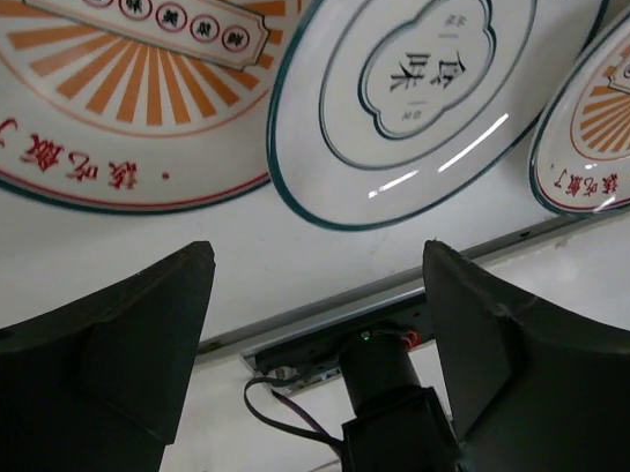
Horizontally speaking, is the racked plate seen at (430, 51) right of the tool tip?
yes
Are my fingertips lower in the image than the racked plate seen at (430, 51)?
yes
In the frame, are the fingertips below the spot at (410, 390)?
no
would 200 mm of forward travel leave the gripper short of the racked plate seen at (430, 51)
no
